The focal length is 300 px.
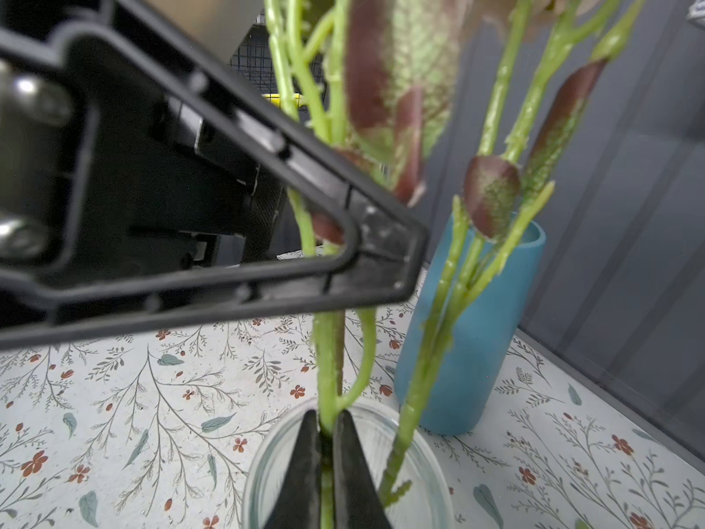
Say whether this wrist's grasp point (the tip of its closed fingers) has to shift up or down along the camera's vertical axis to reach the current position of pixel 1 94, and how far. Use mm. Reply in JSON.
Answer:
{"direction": "up", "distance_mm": 74}

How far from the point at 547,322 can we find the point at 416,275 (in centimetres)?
51.1

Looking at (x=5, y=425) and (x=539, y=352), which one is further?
(x=539, y=352)

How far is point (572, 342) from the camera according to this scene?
0.46m

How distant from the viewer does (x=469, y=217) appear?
89mm

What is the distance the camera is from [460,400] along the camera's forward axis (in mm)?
296

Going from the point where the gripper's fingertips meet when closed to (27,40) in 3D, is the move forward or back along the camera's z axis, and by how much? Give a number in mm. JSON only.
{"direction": "back", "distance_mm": 52}

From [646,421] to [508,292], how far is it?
1.034ft

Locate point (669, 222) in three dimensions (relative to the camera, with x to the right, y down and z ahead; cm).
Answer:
(34.0, -4.3, 34.7)

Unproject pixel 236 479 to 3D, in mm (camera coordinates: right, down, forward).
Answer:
(-108, 186, 270)

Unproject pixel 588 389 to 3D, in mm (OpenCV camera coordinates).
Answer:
(296, 148, 404)

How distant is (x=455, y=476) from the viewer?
0.30m

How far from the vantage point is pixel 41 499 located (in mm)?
235

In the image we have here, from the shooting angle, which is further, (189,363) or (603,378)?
(603,378)

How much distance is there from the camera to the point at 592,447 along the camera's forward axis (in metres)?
0.34

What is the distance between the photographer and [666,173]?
34.0cm

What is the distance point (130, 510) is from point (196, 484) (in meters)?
0.05

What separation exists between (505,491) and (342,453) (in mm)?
307

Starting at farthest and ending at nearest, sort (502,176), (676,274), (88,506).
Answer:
(676,274), (88,506), (502,176)

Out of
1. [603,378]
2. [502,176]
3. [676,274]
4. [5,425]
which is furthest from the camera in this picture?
[603,378]

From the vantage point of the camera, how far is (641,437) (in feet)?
1.18

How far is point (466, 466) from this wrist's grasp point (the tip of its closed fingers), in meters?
0.28

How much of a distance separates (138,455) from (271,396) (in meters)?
0.13

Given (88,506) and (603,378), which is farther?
(603,378)

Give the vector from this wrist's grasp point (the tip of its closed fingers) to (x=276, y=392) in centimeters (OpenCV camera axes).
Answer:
(-8.2, 9.2, 24.9)

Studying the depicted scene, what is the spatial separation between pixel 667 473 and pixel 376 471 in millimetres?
417

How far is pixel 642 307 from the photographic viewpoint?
1.252 feet
